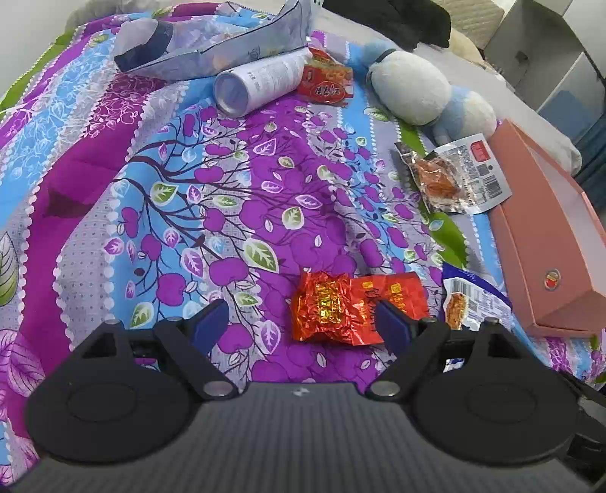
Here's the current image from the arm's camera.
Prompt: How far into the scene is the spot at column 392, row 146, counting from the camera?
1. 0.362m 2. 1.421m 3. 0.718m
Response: 1.

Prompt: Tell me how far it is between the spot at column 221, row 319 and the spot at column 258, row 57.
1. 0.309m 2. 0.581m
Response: 1.

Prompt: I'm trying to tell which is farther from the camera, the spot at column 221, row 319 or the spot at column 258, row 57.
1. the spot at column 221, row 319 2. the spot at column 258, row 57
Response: 2.

